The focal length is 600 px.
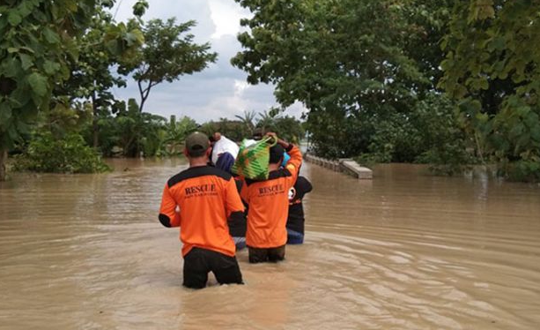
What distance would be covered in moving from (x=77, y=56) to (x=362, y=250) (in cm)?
634

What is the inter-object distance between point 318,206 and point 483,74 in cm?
701

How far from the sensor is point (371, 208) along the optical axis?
10.7 metres

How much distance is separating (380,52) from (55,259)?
19429mm

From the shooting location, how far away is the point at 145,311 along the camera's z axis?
440 cm

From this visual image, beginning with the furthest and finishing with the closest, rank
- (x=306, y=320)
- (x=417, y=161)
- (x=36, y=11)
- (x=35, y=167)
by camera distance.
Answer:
(x=417, y=161)
(x=35, y=167)
(x=36, y=11)
(x=306, y=320)

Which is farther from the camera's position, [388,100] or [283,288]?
[388,100]

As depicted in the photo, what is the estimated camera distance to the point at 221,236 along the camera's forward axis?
4935 mm

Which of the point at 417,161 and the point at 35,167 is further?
the point at 417,161

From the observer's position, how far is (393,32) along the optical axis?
77.5 feet

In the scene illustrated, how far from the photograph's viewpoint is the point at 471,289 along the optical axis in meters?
5.07

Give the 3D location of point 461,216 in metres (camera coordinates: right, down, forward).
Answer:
(3.04, 0.82, 9.55)

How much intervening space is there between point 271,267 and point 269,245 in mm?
216

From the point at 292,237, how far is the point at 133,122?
952 inches

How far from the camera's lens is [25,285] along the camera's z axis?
517cm

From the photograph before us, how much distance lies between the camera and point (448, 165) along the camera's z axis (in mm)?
18510

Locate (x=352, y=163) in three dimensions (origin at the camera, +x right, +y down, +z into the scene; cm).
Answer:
(275, -4, 1984)

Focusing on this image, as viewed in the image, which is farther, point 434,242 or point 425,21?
point 425,21

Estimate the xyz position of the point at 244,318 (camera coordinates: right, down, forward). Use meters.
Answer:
(-0.18, 1.09, 4.22)

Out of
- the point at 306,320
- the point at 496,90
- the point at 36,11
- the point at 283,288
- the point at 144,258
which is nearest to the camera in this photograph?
the point at 306,320

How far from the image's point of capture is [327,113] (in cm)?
2412

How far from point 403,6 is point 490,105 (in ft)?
19.8

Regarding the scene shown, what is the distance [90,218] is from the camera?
924 cm
